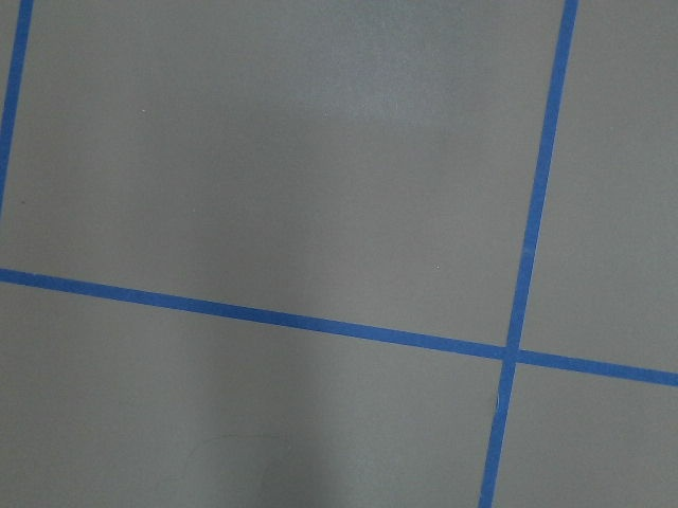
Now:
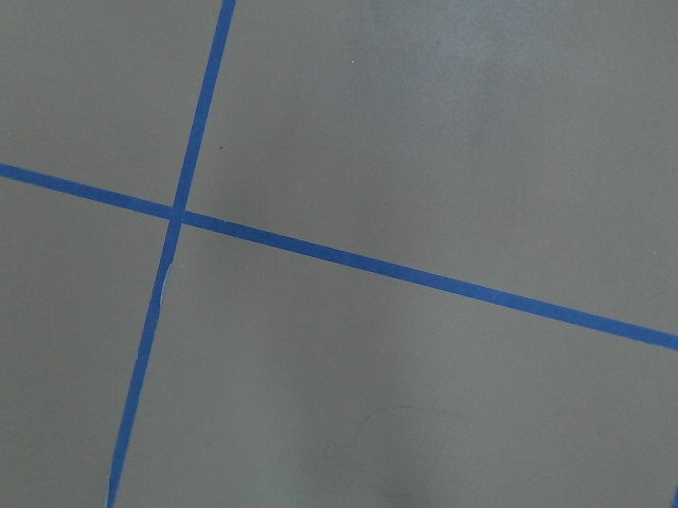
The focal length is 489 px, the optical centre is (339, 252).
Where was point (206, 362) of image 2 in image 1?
[30, 414]
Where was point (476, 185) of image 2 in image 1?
[273, 218]
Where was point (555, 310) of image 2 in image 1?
[357, 328]
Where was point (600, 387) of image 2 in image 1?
[405, 396]
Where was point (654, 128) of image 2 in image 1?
[427, 153]
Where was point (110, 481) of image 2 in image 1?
out of view
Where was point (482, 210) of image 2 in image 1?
[281, 241]
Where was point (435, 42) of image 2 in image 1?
[222, 87]
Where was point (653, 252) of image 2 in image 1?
[438, 266]
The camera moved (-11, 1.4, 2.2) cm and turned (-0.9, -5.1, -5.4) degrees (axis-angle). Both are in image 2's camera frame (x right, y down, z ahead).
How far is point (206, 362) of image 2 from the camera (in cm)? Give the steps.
Same point in image 1: (30, 414)
Lens distortion: small
Corrected for the turn = (30, 414) rotated by (0.9, 5.1, 5.4) degrees = (77, 371)
Disparity in x = 77 - 206 = -129 px
Pixels from centre = 77 - 339 = -262 px
Depth = (focal length * move right - pixels from centre * move ahead) / disparity = (489 * (-11) - (-262) * 2.2) / (-129) = (-5379 - (-576.4)) / (-129) = -4802.6 / (-129) = 37.2 cm
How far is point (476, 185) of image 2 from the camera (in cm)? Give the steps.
Same point in image 1: (273, 218)
Lens distortion: small
Corrected for the turn = (273, 218) rotated by (0.9, 5.1, 5.4) degrees = (321, 207)
Disparity in x = 321 - 476 = -155 px
Pixels from centre = 321 - 339 = -18 px
Depth = (focal length * move right - pixels from centre * move ahead) / disparity = (489 * (-11) - (-18) * 2.2) / (-155) = (-5379 - (-39.6)) / (-155) = -5339.4 / (-155) = 34.4 cm
